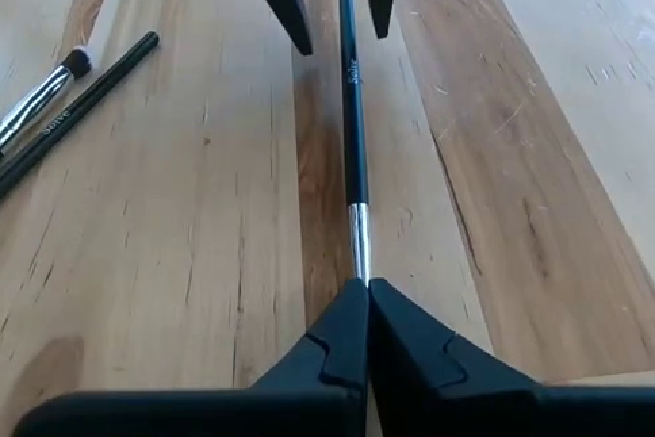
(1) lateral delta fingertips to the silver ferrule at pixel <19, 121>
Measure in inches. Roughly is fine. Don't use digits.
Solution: left four inches
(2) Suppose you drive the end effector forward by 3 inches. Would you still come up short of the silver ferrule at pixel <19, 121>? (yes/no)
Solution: no
